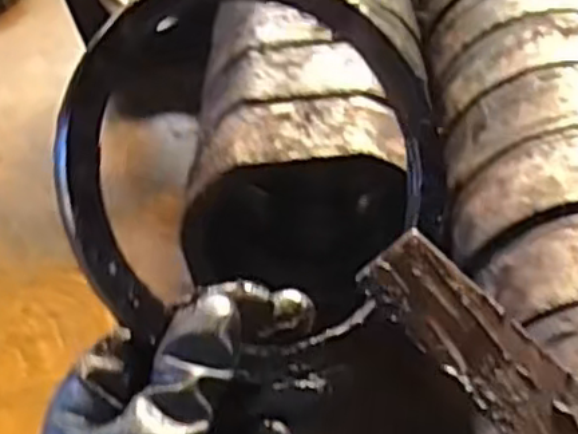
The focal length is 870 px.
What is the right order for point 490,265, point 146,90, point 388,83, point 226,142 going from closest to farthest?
point 388,83 < point 490,265 < point 226,142 < point 146,90

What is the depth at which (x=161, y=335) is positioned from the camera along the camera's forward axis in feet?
1.185

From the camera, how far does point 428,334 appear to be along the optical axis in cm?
37.5

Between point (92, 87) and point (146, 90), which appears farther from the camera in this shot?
point (146, 90)

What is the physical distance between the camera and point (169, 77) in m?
1.563

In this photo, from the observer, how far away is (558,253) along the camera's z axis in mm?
801

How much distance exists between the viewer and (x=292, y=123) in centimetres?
94.0

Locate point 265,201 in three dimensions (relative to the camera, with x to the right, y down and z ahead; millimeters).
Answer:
(-31, -20, 1128)

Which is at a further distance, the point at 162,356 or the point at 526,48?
the point at 526,48

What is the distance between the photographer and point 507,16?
3.559 ft

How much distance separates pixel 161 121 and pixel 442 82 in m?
0.604

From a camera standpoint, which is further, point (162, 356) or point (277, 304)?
point (277, 304)

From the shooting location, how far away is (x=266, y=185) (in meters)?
1.126

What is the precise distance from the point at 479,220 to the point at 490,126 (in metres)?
0.124

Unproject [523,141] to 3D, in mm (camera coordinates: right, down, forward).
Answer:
(249, -80, 921)

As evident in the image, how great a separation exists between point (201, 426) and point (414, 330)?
0.102m

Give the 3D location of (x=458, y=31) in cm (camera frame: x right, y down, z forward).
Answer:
(22.2, -24.3, 113.1)

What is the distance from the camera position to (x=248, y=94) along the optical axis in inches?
39.45

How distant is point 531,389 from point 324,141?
1.910ft

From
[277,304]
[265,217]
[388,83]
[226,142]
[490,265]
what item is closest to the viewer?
[277,304]

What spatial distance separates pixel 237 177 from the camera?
3.712 feet

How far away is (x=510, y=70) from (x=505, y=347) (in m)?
0.714

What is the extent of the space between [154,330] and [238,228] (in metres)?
0.779
